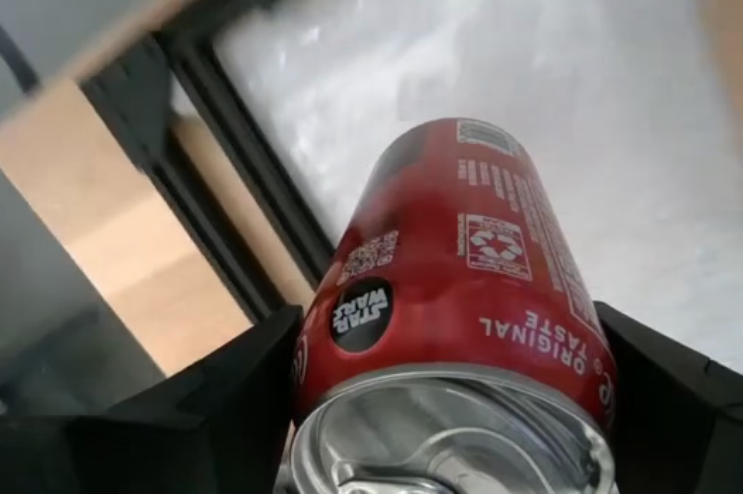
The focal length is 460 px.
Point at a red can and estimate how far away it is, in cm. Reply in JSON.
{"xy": [456, 297], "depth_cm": 7.4}
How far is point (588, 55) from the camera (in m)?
0.24
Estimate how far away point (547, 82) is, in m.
0.24
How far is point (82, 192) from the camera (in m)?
0.31
